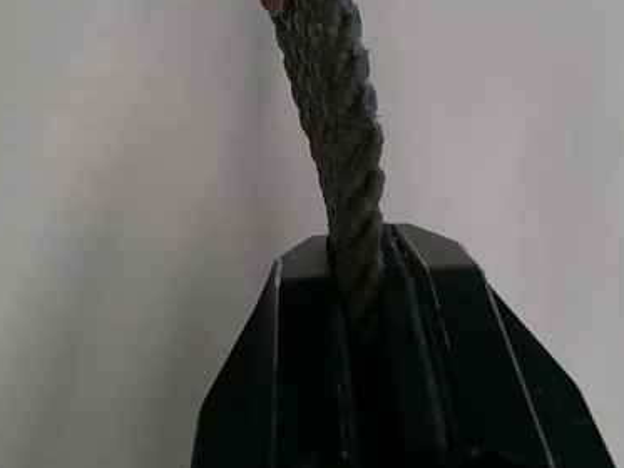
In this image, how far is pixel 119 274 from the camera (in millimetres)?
178

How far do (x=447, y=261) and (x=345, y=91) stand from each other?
0.87 inches

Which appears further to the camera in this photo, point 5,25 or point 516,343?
point 5,25

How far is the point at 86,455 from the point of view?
168 millimetres

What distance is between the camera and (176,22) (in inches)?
7.63

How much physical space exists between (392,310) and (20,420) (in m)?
0.140

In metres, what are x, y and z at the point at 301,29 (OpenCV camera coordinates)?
(-0.002, -0.027, 0.082)

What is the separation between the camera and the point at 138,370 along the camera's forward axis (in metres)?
0.172

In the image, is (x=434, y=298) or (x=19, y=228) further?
(x=19, y=228)

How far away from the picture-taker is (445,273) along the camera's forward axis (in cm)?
7.0

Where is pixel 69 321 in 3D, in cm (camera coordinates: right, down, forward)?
(-6.6, 2.3, 17.7)

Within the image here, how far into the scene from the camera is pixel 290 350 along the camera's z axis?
66 millimetres

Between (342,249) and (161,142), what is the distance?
0.125m

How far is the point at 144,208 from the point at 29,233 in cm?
3.4

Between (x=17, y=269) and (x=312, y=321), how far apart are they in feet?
0.462

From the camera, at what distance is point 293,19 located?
0.284ft

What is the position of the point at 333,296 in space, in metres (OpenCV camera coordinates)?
(0.002, 0.007, 0.071)

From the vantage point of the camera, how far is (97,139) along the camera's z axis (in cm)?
18.8

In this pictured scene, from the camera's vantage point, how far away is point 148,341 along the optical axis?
17.3 cm

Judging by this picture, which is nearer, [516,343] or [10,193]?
[516,343]

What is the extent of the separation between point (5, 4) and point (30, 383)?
0.119 meters
